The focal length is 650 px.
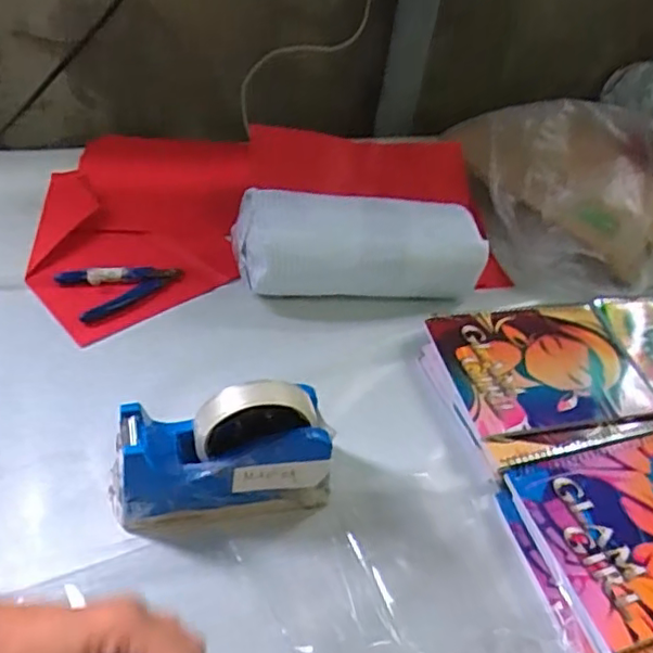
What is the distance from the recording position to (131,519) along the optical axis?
477 millimetres

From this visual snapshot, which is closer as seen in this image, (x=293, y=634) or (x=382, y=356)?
(x=293, y=634)

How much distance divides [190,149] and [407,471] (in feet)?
1.787

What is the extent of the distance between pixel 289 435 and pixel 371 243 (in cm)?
25.8

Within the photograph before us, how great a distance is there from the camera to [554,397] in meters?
0.606

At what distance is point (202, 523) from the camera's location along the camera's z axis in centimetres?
49.2

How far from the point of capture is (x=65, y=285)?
2.125ft

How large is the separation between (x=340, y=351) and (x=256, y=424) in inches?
7.07

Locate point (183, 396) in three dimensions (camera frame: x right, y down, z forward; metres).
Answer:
(-0.128, 0.063, 0.584)

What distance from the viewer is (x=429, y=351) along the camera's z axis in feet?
2.112

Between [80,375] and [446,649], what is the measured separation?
371 millimetres

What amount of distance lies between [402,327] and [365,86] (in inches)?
23.06

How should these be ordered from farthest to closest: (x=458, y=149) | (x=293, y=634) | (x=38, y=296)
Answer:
(x=458, y=149) → (x=38, y=296) → (x=293, y=634)

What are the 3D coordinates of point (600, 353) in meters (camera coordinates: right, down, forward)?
(0.279, 0.027, 0.662)

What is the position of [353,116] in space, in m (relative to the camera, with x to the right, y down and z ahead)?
(0.048, -0.380, 1.176)

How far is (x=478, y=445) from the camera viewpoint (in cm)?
56.2

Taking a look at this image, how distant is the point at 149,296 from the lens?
0.659 meters

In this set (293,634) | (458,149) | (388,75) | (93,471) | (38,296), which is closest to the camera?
(293,634)

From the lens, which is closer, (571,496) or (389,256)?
(571,496)

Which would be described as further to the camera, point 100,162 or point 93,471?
point 100,162

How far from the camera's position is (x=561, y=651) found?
0.447m

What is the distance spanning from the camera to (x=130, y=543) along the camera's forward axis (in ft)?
1.542

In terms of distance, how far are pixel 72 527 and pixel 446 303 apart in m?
0.438
